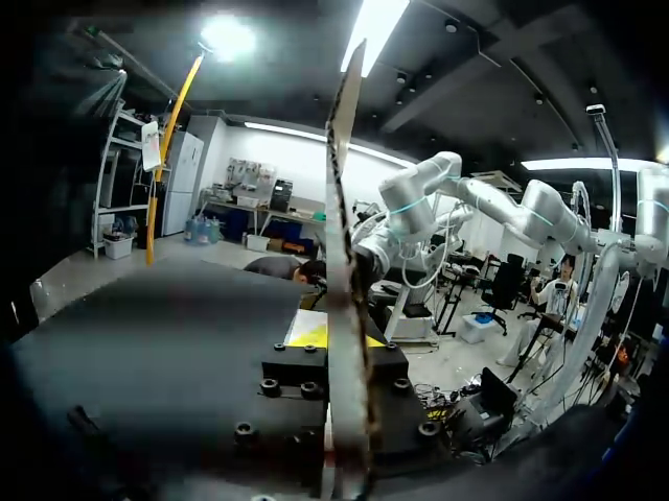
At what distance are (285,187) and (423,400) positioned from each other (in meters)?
4.176

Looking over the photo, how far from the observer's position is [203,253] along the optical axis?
2.957m

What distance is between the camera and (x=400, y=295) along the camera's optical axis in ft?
5.025

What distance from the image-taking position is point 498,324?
262.9 cm

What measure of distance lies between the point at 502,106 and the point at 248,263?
15.253ft

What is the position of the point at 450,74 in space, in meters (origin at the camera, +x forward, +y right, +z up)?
(1.762, 1.345, 2.019)

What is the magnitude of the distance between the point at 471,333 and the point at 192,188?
5246mm

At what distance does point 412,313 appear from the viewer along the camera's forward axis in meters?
1.749

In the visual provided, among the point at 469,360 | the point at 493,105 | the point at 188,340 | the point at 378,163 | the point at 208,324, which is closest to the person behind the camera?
the point at 188,340

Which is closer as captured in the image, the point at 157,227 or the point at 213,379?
the point at 213,379

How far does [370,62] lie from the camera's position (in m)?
1.520

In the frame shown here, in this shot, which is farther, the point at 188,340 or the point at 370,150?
the point at 370,150

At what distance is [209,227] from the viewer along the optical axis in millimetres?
3304

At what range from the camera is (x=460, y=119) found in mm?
3097

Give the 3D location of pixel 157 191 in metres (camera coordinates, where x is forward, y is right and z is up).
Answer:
(0.764, -0.841, 0.252)

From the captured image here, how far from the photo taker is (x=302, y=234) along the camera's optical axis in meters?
4.568

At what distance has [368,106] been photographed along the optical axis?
3784 mm

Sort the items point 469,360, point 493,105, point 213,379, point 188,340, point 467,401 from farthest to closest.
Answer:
point 493,105 → point 469,360 → point 467,401 → point 188,340 → point 213,379

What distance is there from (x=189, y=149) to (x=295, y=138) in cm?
236.2

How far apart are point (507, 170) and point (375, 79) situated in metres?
3.819

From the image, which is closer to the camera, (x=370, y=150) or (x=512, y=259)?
(x=512, y=259)

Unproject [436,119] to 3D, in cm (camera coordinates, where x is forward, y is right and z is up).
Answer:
(342.9, 192.2, 241.5)

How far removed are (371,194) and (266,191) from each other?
236.3 cm
